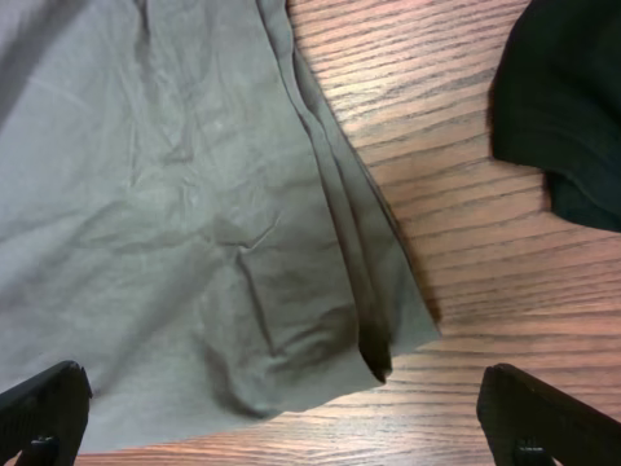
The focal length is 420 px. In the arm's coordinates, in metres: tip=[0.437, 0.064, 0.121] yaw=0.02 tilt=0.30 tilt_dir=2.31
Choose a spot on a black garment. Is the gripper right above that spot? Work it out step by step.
Black garment: at (595, 92)
Where the gripper would land: (333, 249)
Error right in the picture ≈ 0.103 m
Error up in the picture ≈ 0.074 m
Picture right, in the arm's axes = (cos(yaw), sin(yaw)) = (cos(0.02), sin(0.02)) = (1.000, 0.020)
Picture up, in the arm's axes = (-sin(yaw), cos(yaw)) = (-0.020, 1.000)
Move = error right × picture right + error up × picture up = 0.103 × (1.000, 0.020) + 0.074 × (-0.020, 1.000) = (0.102, 0.076) m
New position = tip + move = (0.437, 0.064) + (0.102, 0.076) = (0.539, 0.140) m
Length of the move = √(0.102² + 0.076²) = 0.127 m
Lined up (within 0.02 m)? 0.127 ≥ 0.02, so no
